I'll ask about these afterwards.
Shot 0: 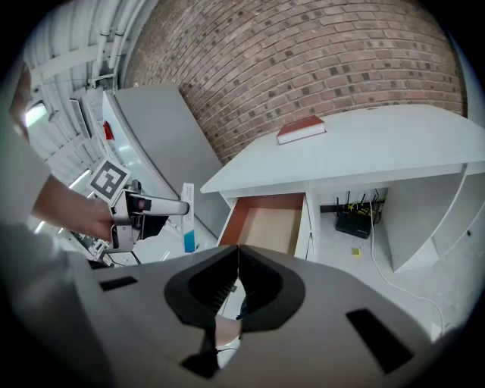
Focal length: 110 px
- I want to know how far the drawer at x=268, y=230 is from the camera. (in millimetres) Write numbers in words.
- Four hundred forty millimetres
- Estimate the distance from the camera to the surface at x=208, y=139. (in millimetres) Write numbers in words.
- Nine hundred eighty millimetres
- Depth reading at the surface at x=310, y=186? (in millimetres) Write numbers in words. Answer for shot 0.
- Two hundred sixty-three millimetres
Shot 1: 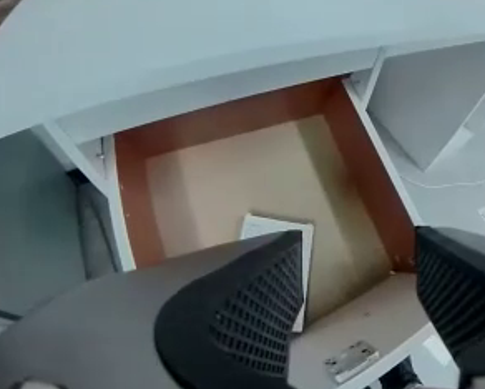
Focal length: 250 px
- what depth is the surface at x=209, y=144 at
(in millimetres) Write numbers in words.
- Three hundred seventy-six millimetres
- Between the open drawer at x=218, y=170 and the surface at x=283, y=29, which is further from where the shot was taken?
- The open drawer at x=218, y=170
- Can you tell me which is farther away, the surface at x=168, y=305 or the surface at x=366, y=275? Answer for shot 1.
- The surface at x=366, y=275
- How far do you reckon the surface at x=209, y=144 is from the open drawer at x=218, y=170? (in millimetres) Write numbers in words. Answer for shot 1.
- Forty-one millimetres
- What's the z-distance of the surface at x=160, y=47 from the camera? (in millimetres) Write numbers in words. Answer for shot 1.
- One hundred twenty-seven millimetres
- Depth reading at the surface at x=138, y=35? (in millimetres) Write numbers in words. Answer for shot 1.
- One hundred thirty-four millimetres
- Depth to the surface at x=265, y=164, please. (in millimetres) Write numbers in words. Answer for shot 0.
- Three hundred sixteen millimetres
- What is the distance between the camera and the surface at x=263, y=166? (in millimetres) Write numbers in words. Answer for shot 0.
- Three hundred sixteen millimetres
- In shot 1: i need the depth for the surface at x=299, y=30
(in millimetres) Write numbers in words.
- One hundred twenty-eight millimetres
